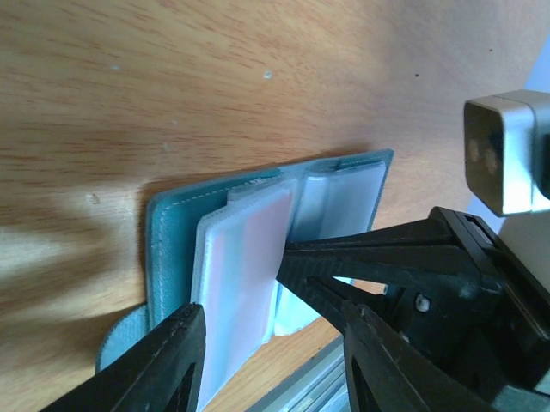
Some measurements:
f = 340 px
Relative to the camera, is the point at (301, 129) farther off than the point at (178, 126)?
Yes.
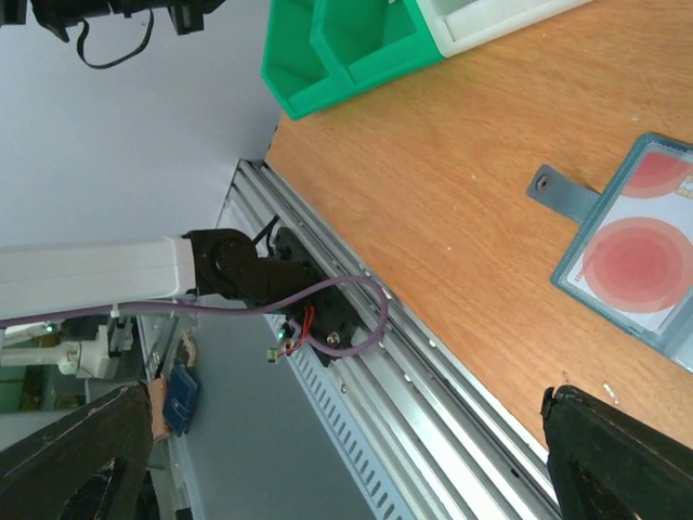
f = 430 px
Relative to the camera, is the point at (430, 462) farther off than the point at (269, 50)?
No.
